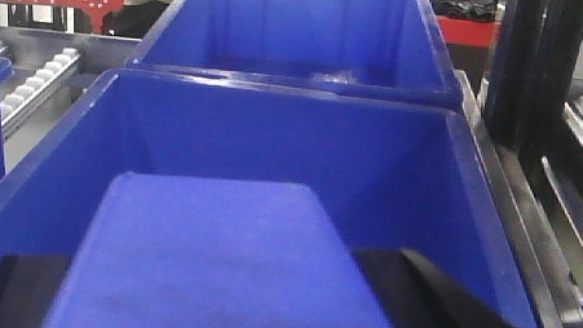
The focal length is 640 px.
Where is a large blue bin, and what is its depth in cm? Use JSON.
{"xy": [332, 30], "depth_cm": 106.3}
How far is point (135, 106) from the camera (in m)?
0.661
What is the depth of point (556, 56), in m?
0.866
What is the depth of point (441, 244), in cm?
52.2
